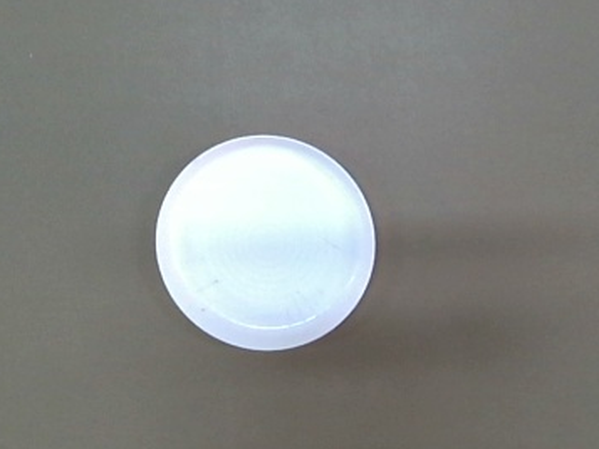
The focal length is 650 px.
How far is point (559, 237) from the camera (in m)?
0.566
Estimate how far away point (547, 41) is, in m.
0.538
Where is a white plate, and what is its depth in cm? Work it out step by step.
Pixel: (267, 245)
Edges: (155, 243), (375, 243)
Span in the image = 375 - 155 = 220 px
Physical span ≈ 18.7 cm
Distance from the camera = focal length * physical span / span in the image = 650 * 18.7 / 220 = 55.2 cm
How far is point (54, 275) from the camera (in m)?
0.572
